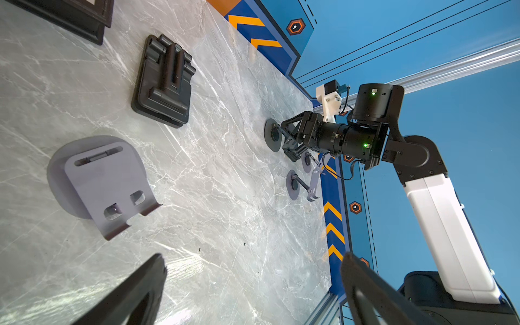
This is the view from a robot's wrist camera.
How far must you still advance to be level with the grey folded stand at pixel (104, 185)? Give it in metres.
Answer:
about 0.094 m
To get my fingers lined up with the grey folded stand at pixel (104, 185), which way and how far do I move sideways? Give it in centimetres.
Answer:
15.4 cm left
